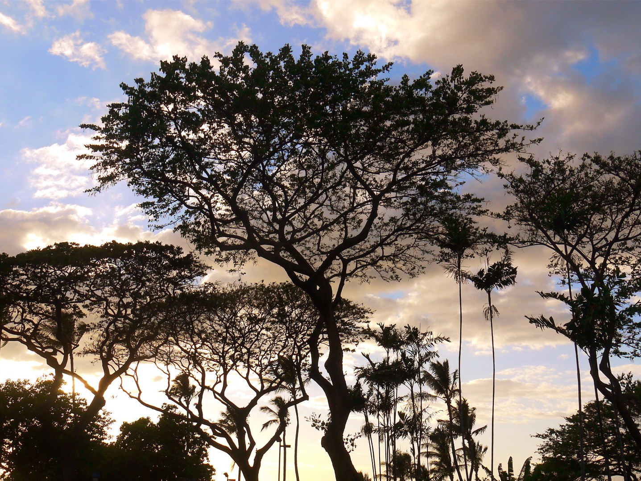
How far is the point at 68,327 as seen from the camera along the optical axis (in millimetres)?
29095

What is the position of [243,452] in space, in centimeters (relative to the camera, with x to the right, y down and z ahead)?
(-406, 1123, 3040)

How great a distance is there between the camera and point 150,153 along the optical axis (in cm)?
1834

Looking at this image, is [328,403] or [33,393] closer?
[328,403]

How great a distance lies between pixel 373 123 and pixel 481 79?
12.2ft

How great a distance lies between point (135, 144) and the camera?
717 inches

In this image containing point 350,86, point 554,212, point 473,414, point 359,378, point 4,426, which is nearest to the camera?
point 350,86

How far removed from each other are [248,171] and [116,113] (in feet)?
14.8

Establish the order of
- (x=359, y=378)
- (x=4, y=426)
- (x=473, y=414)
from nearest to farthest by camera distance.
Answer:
(x=4, y=426), (x=359, y=378), (x=473, y=414)

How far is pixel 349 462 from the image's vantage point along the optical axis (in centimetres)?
1898

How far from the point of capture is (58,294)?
26640 millimetres

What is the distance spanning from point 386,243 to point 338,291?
8.70 ft

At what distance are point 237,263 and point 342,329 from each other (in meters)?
10.6

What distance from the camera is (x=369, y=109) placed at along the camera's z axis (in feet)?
59.7

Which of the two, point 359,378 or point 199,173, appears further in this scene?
point 359,378

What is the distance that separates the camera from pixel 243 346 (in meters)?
31.4

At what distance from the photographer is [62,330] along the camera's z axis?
28217 millimetres

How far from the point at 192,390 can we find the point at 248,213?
18492 millimetres

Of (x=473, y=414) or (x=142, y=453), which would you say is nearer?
(x=142, y=453)

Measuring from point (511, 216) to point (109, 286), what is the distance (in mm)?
18570

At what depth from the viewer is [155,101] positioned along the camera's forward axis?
18127 millimetres

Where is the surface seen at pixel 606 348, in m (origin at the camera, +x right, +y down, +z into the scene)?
(10.35, 3.91, 20.42)

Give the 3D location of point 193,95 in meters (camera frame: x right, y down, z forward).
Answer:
(-3.99, -4.57, 18.14)
